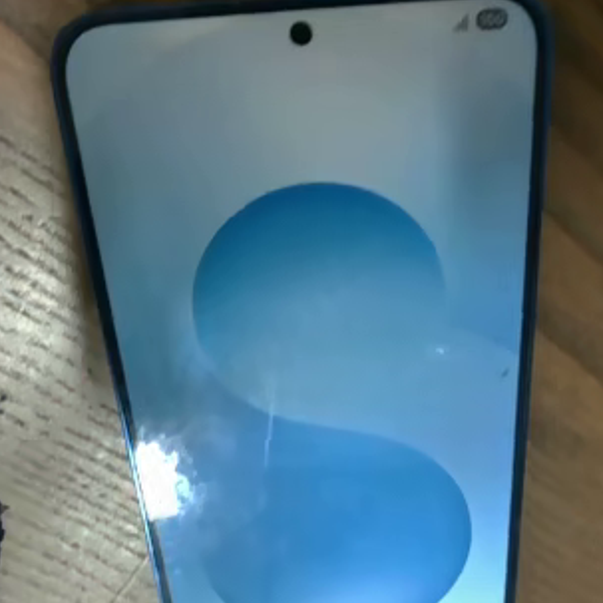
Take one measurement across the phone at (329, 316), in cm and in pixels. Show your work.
Actual size ≈ 7.7 cm
Edges: (102, 316), (532, 316)
Apparent size = 532 - 102 = 430 px
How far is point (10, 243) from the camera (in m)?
0.12
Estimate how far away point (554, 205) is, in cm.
11.9
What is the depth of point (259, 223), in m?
0.11
